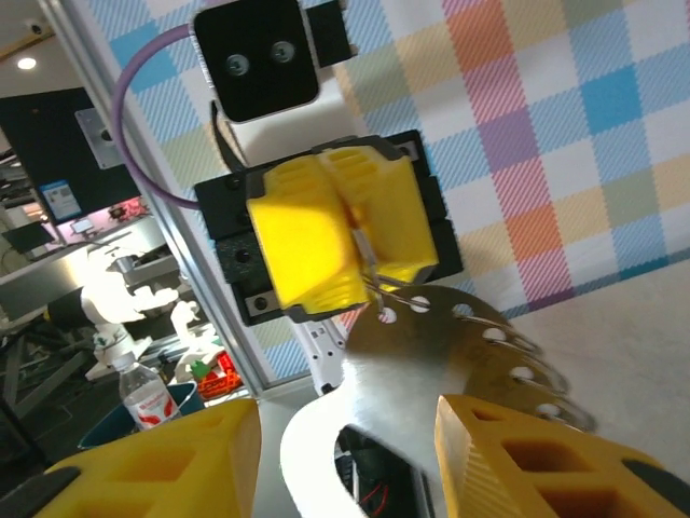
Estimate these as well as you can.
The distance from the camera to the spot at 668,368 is 0.523 m.
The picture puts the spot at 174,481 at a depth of 0.061 m.
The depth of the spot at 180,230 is 0.761 m.
